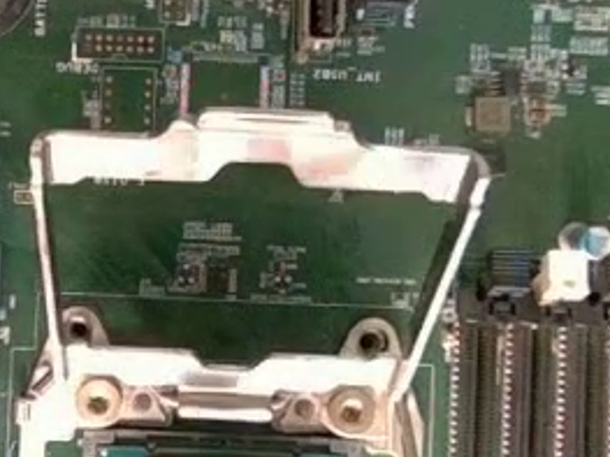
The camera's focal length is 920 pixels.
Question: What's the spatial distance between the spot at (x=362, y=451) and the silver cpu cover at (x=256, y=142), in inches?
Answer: 3

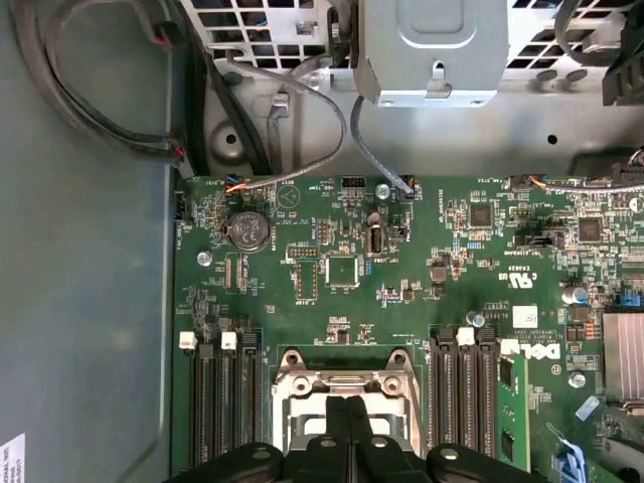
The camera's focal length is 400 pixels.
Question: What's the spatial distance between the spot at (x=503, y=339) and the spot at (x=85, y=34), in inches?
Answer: 8

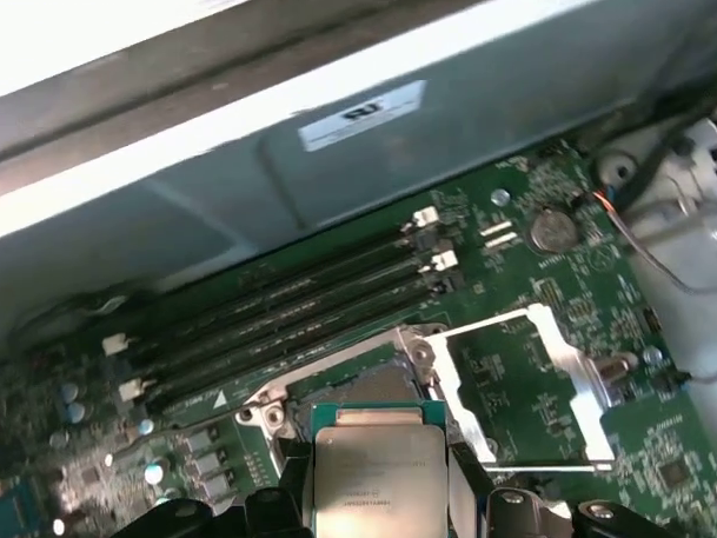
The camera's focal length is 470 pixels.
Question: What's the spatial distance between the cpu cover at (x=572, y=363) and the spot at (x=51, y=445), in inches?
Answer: 9

